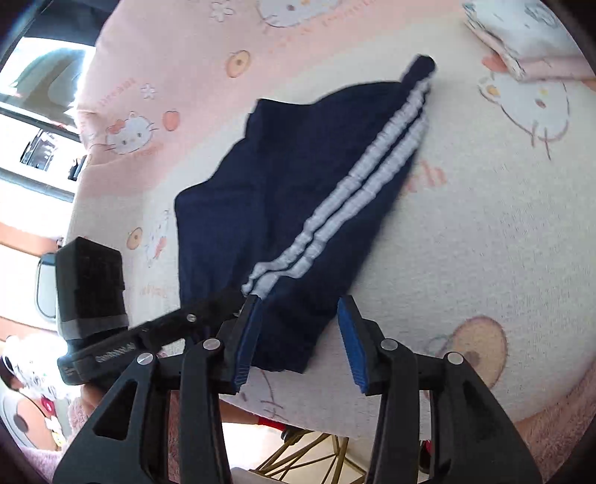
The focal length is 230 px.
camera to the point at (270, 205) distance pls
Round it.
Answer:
Roughly 24cm from the viewpoint.
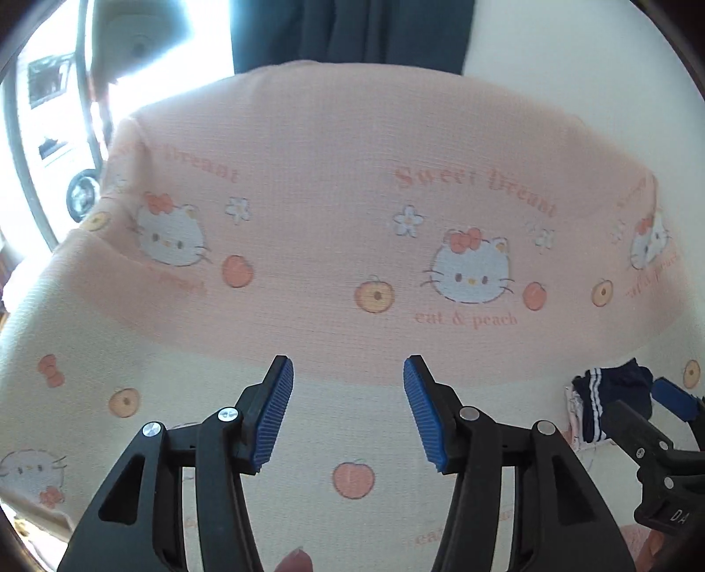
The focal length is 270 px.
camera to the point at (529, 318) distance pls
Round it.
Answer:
Roughly 47cm from the viewpoint.
